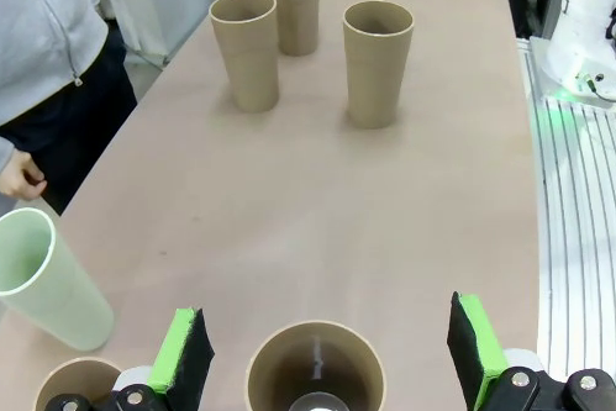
Estimate the brown cup near x=368, y=72's real width, not how big it looks in the image. Answer: Approximately 0.069 meters.
Distance of the mint green cup near x=64, y=311 relative to the brown cup near x=368, y=72? Answer: Approximately 0.420 meters.
What is the distance between the camera and the mint green cup near x=64, y=311? Answer: Approximately 0.356 meters.
